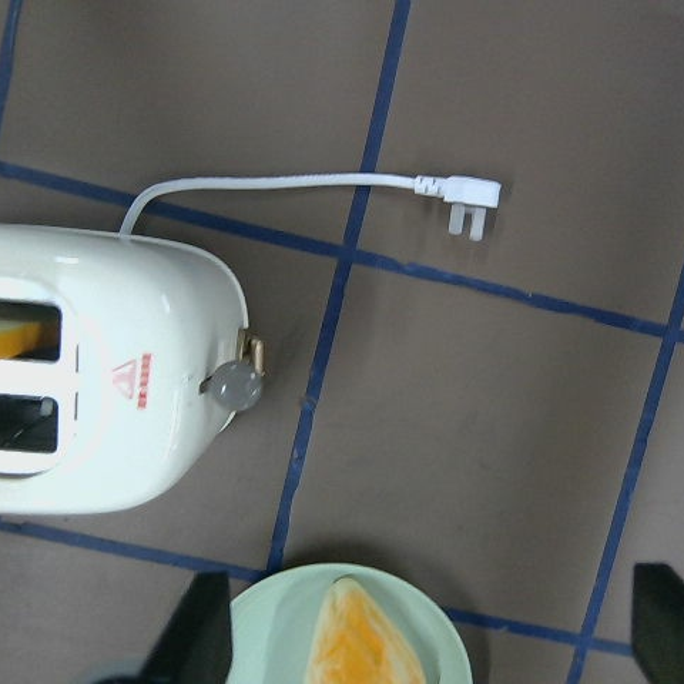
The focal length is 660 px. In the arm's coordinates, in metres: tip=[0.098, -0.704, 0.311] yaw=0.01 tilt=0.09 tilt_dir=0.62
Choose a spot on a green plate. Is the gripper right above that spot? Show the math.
Green plate: at (275, 616)
Going straight down, the gripper lands at: (367, 404)
Gap right in the image ≈ -0.068 m
Gap up in the image ≈ -0.146 m
Image right, in the arm's axes = (cos(yaw), sin(yaw)) = (cos(0.01), sin(0.01)) = (1.000, 0.010)
Image up, in the arm's axes = (-sin(yaw), cos(yaw)) = (-0.010, 1.000)
Move = gap right · image right + gap up · image up = -0.068 · (1.000, 0.010) + (-0.146) · (-0.010, 1.000) = (-0.067, -0.147) m
Target = tip + move = (0.098, -0.704) + (-0.067, -0.147) = (0.031, -0.851) m
Distance to move = √((-0.067)² + (-0.147)²) = 0.162 m
Lined up (within 0.02 m)? 0.162 ≥ 0.02, so no
